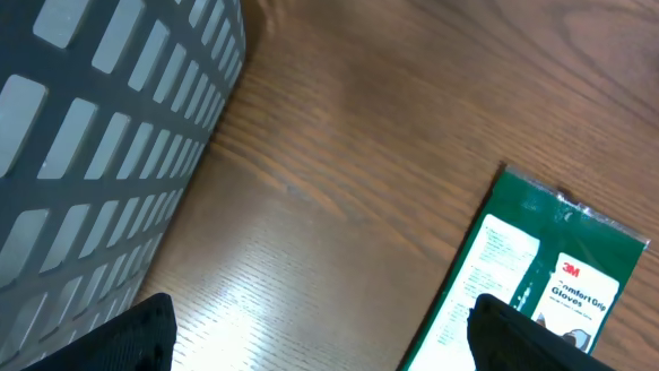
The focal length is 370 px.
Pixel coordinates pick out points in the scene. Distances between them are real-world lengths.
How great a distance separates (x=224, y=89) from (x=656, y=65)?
0.384m

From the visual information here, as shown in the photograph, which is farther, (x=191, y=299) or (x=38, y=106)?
(x=191, y=299)

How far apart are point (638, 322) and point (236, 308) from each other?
14.13 inches

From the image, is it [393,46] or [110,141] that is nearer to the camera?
[110,141]

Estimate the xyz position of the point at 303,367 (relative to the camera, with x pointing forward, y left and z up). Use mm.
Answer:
(322, 23, -159)

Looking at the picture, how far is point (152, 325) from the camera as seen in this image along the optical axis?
8.3 centimetres

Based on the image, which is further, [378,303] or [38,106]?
[378,303]

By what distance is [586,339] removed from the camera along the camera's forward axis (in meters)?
0.314

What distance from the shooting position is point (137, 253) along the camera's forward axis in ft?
0.763

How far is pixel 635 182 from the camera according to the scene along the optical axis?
1.098 feet

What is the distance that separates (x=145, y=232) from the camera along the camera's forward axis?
0.231 metres

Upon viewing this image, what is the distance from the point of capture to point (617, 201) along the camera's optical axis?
1.095 feet

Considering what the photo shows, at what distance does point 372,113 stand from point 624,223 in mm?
249

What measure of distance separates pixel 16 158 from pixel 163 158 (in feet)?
0.344

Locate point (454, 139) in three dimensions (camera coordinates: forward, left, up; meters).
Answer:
(0.329, -0.112, 0.041)

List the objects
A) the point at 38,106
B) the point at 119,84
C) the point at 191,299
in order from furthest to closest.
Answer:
the point at 191,299 > the point at 119,84 > the point at 38,106

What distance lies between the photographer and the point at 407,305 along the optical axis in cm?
32.5

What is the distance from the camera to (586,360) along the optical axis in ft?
0.204

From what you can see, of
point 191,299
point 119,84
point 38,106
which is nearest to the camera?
point 38,106

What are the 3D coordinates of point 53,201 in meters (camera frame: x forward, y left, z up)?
(0.115, 0.089, -0.005)

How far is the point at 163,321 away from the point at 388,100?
0.278 metres

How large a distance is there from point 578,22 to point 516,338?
37.0 centimetres

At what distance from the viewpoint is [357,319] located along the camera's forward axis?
1.062 feet
